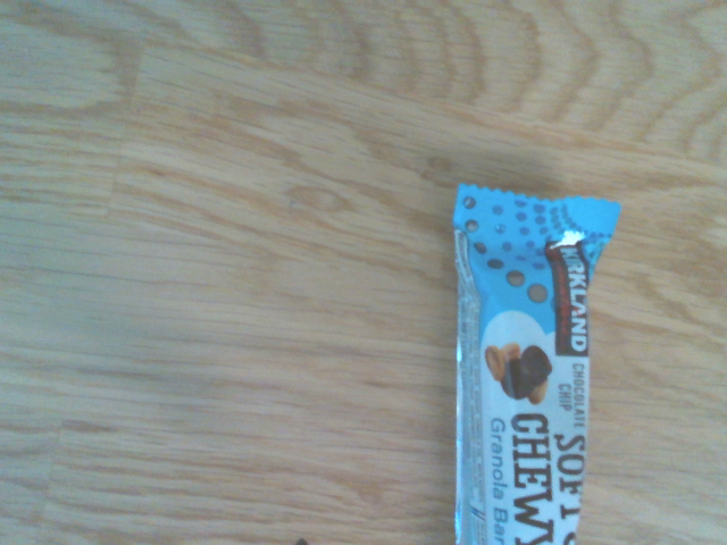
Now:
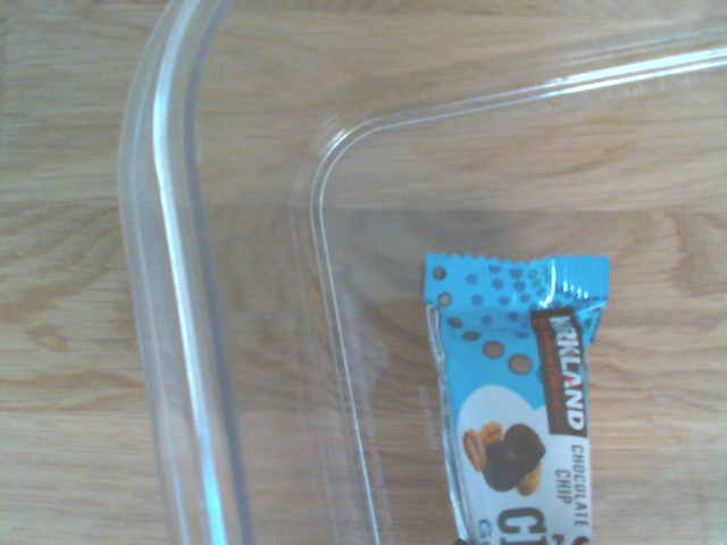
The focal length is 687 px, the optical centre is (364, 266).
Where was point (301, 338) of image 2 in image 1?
out of view
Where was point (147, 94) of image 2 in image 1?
out of view
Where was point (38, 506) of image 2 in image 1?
out of view
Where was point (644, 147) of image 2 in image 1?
out of view
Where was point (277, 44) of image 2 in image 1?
out of view
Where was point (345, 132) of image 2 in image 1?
out of view
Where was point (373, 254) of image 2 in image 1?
out of view
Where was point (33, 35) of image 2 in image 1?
out of view
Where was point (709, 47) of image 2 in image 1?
out of view
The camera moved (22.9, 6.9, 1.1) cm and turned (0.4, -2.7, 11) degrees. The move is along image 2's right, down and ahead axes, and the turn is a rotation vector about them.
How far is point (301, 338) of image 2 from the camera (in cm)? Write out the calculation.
Same point in image 1: out of view, so can't triangulate
Depth by eye ≈ 17.3 cm
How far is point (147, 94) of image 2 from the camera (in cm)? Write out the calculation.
Same point in image 1: out of view, so can't triangulate
Depth by eye ≈ 17.3 cm
